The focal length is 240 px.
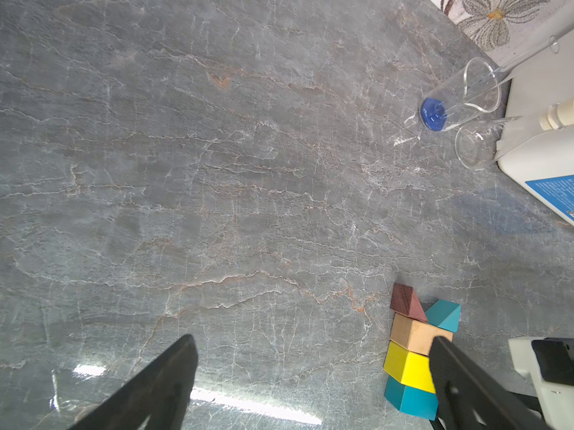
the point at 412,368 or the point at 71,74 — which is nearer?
the point at 71,74

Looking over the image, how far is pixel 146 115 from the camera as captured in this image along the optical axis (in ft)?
0.70

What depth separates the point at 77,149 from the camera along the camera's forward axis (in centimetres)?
20.0

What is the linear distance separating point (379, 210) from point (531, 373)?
0.638 feet

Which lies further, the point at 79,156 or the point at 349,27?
the point at 349,27

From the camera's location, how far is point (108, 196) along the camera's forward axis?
0.665 ft

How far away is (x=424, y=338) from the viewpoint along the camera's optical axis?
239 millimetres

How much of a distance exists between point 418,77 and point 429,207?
166mm

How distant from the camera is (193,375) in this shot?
9.9cm

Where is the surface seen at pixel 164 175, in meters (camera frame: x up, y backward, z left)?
(0.032, -0.214, 0.102)

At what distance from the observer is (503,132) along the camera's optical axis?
291mm

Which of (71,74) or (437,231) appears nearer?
(71,74)

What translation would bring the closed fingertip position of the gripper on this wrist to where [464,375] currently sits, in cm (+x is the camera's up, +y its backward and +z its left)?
(0.5, 2.9, -4.3)

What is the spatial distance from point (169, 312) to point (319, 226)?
0.15 metres

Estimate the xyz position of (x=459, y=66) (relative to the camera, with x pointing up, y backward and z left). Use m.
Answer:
(0.208, -0.333, -0.258)

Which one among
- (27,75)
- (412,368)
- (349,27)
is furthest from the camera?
(349,27)

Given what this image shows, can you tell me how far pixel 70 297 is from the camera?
0.630 ft

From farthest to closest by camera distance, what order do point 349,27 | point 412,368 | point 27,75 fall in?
1. point 349,27
2. point 412,368
3. point 27,75

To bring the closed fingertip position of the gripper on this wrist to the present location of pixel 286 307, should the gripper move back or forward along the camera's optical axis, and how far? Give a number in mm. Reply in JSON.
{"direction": "forward", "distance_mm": 138}

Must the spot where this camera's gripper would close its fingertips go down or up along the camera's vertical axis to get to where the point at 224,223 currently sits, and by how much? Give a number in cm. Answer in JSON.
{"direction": "up", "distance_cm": 4.3}

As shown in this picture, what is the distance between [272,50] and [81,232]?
228mm

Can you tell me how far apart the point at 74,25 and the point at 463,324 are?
0.49m

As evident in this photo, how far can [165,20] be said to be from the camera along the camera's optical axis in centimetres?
22.4

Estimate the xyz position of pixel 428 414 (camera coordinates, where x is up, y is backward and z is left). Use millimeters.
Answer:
(-194, -236, -147)

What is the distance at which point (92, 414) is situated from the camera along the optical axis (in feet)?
0.23

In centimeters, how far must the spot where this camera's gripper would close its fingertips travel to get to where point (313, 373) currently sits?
17.0

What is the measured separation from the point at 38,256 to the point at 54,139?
80mm
